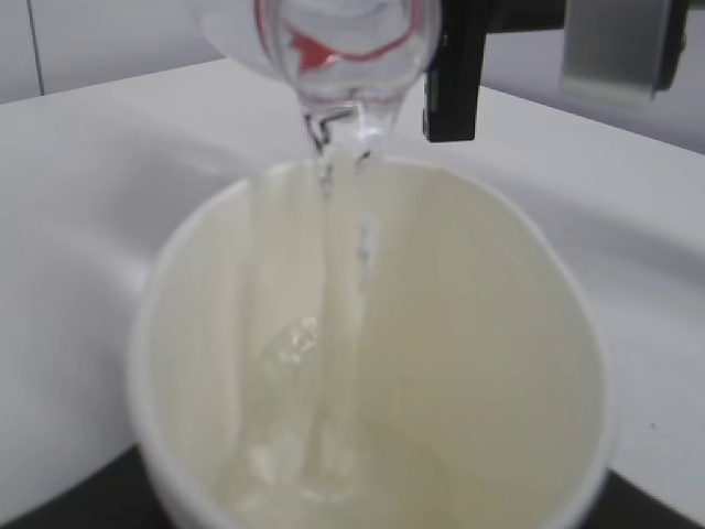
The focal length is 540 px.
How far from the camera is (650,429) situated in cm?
21.4

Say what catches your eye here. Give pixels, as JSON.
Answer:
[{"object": "cup", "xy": [463, 330]}]

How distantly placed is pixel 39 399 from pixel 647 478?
211 mm

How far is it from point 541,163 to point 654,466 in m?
0.288

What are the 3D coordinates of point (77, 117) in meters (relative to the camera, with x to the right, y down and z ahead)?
(-0.186, -0.087, 0.369)

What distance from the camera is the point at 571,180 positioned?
42.0 cm

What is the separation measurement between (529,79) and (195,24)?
1.175 ft

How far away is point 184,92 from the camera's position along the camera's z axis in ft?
1.456

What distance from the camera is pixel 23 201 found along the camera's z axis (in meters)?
0.277

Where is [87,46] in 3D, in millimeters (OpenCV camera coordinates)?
(-199, -150, 412)

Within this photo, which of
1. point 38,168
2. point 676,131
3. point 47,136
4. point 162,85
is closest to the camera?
point 38,168

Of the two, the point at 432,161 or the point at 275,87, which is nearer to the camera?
the point at 432,161

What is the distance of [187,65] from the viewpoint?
505 millimetres

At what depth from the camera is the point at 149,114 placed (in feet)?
1.292

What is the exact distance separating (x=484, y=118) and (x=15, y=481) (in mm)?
466

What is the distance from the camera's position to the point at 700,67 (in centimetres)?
50.0

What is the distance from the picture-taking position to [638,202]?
1.329 ft

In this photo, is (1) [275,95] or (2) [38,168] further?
(1) [275,95]
